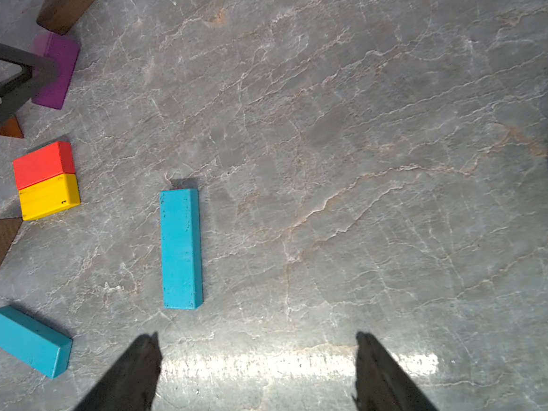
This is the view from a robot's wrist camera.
the teal bar at x=178, y=201 distance from lens ... 26 centimeters
the yellow block distance from lens ... 30 centimeters
width (the yellow block) ... 3 centimeters
